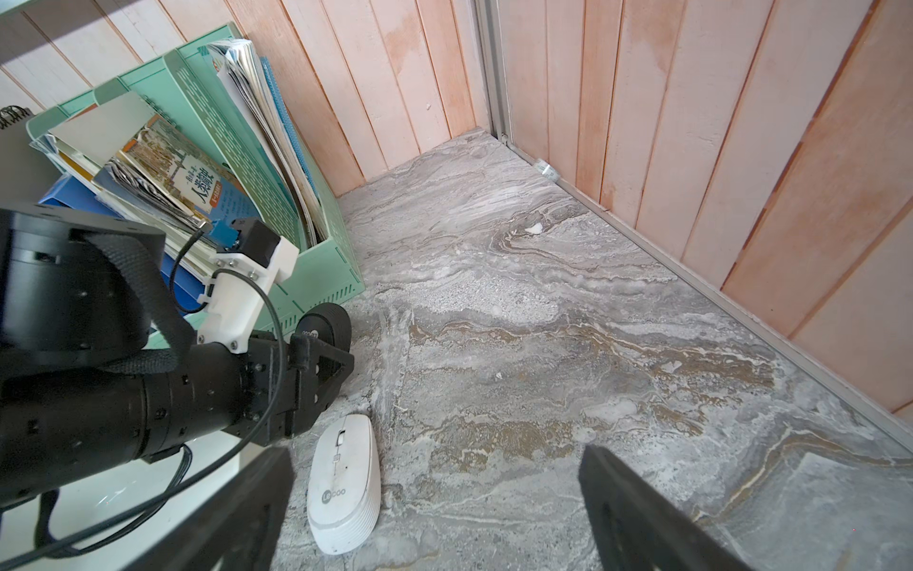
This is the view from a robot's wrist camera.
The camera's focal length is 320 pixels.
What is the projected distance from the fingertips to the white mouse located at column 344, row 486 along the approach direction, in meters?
0.099 m

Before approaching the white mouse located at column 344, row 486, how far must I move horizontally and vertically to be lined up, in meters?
left by 0.077 m, down by 0.166 m

